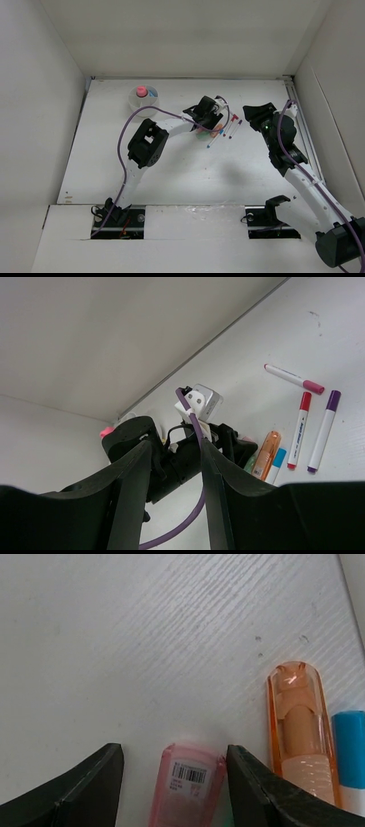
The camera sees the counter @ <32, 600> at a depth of 15.7 cm.
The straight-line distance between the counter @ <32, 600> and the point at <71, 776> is 9.0 cm.
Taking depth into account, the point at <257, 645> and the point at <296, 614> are 2.0 cm apart.
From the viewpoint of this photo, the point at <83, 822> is 9.4 cm away.
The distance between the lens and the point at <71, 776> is 10.4 cm.
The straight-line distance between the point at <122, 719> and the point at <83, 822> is 6.5 cm.
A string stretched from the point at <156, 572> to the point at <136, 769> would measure 8.5 cm.
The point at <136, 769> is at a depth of 15.4 cm.
